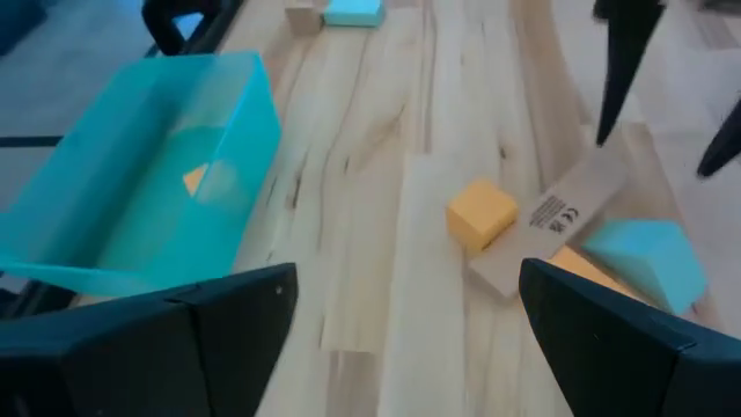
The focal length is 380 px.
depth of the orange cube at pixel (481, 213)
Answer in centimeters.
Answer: The range from the camera to the orange cube at pixel (481, 213) is 22.0 centimeters.
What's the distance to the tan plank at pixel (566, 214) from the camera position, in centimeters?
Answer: The estimated depth of the tan plank at pixel (566, 214) from the camera is 24.0 centimeters.
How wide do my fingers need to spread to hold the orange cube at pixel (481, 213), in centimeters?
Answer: The width of the orange cube at pixel (481, 213) is 4.1 centimeters.
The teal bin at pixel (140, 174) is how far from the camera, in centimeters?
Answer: The teal bin at pixel (140, 174) has a depth from the camera of 31.3 centimeters.
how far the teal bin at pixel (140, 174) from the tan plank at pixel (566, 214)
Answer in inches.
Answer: A straight line from the teal bin at pixel (140, 174) to the tan plank at pixel (566, 214) would be 13.0 inches long.
